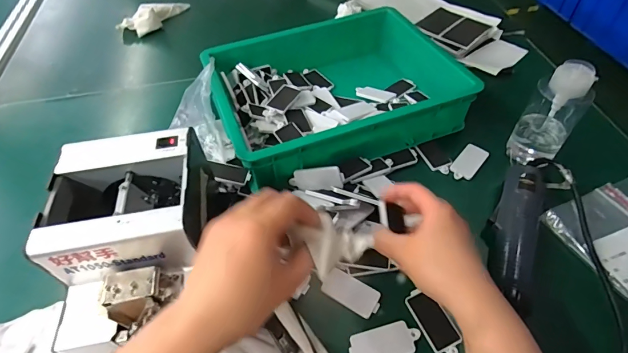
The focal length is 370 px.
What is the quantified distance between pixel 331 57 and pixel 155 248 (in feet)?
1.53

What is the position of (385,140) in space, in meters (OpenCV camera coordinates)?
(0.098, -0.049, 0.500)

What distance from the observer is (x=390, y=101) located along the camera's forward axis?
1.826ft

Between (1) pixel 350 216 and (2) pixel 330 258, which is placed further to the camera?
(1) pixel 350 216

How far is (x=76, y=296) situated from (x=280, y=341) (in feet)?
0.64

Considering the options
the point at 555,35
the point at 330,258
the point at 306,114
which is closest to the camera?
the point at 330,258

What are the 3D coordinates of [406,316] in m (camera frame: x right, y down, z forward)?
(0.098, 0.148, 0.388)

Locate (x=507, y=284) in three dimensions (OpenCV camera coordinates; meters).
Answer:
(0.200, 0.112, 0.376)

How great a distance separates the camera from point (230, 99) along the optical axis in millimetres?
539

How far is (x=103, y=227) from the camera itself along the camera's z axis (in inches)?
12.20

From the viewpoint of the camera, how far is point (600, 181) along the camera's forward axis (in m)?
0.48

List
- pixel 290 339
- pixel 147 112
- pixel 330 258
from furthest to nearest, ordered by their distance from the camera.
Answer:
pixel 147 112, pixel 290 339, pixel 330 258

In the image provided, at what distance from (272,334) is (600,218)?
40.5cm

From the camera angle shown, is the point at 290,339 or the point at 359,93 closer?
the point at 290,339

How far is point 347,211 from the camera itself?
1.394 feet

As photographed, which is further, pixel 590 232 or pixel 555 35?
pixel 555 35

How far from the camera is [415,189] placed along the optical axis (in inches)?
14.17

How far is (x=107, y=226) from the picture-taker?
12.23 inches

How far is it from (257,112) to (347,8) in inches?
12.07

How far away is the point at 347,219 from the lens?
0.42m

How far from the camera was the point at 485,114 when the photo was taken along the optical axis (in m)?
0.56

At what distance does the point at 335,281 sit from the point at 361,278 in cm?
3.0

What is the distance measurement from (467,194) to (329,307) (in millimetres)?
234
